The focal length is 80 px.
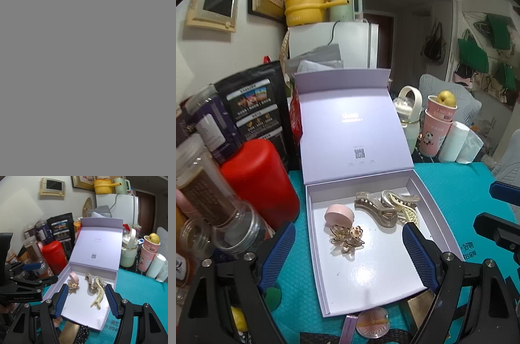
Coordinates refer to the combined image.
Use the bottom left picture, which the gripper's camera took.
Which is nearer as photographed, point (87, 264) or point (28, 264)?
point (28, 264)

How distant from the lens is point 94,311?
0.23 metres

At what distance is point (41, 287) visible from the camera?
0.364 ft

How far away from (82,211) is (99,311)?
2.919 feet

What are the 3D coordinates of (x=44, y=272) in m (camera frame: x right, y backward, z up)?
(-0.176, -0.316, -0.051)

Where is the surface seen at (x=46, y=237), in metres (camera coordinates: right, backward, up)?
(-0.178, -0.343, 0.111)

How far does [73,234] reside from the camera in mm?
412

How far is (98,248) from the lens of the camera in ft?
1.15

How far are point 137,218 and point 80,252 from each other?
0.83 m

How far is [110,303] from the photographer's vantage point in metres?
0.09

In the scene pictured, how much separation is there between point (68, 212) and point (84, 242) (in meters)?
0.42

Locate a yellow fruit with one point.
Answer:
[153, 239]

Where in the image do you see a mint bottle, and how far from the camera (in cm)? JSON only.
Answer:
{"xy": [128, 254], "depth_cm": 32.4}

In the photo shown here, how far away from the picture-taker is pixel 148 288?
24.5cm

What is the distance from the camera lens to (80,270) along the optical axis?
376 mm

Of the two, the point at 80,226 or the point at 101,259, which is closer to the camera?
the point at 101,259

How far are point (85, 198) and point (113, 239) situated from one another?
0.75 metres

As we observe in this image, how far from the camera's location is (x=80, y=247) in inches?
15.08
